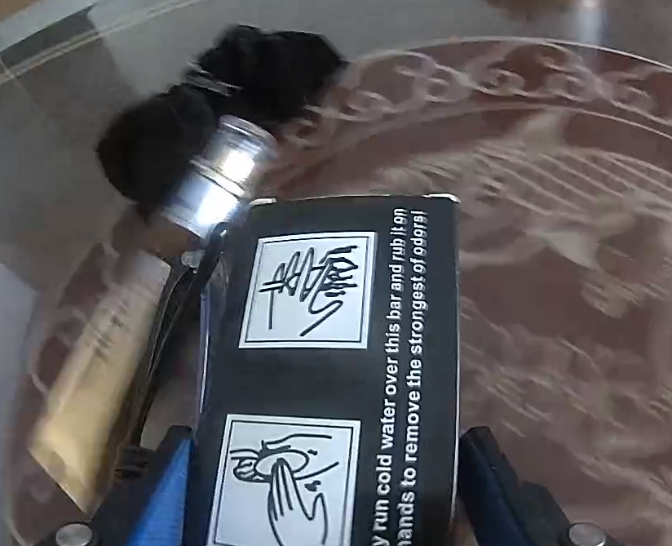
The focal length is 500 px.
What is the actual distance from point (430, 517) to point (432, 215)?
67 mm

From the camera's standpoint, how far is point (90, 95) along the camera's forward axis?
25.7cm

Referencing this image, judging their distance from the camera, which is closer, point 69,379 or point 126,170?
point 69,379

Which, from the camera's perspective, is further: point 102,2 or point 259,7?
point 102,2

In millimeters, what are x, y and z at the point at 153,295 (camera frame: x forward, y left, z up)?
(146, 55, -6)

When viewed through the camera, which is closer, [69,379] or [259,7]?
[69,379]

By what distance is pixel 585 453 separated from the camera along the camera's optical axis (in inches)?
4.43

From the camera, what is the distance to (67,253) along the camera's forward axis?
0.625ft

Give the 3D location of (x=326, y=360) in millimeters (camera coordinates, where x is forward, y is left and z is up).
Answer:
(104, 2, -18)

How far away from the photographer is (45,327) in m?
0.172

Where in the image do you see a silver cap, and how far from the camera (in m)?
(220, 179), 0.158 m

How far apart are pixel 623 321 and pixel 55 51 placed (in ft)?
1.303

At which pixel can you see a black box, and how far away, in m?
[334, 384], 0.101 m

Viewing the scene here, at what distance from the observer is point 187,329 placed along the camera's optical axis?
0.490 ft

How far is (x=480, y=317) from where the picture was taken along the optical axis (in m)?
0.139

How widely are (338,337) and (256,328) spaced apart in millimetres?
19

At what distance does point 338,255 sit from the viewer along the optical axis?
11.5 cm

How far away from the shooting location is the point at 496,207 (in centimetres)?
15.7
